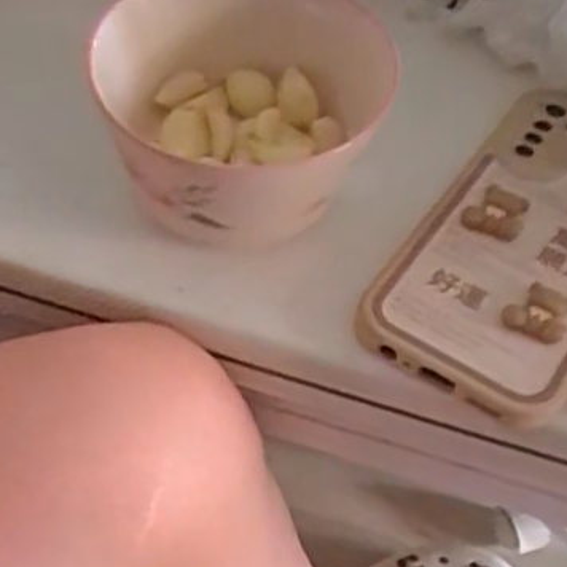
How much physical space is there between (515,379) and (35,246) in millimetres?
191

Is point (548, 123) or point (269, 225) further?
point (548, 123)

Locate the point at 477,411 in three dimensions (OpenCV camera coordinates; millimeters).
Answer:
(69, 46, 323)

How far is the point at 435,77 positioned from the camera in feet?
1.445

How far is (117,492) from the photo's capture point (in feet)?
0.966

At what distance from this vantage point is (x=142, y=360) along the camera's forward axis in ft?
1.040

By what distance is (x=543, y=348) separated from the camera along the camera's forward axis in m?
0.328

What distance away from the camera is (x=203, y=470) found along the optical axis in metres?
0.320

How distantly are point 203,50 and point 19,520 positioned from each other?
0.210 metres

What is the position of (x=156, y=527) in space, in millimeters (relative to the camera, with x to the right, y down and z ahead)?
(-45, 87, 308)

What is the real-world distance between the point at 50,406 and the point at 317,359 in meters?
0.103

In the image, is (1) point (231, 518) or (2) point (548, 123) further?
(2) point (548, 123)

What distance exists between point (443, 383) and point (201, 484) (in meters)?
0.095

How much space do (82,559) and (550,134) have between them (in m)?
0.262

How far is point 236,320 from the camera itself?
0.341m

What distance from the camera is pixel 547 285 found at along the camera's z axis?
0.343 meters

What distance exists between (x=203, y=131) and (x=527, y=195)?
13.5 cm

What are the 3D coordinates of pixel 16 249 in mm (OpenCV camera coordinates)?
(-107, -14, 357)

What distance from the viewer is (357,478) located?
801 millimetres

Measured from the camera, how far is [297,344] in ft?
1.115

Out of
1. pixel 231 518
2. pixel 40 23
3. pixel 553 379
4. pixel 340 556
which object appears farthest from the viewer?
pixel 340 556

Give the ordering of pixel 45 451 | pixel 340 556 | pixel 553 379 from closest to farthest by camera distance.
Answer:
pixel 45 451 → pixel 553 379 → pixel 340 556
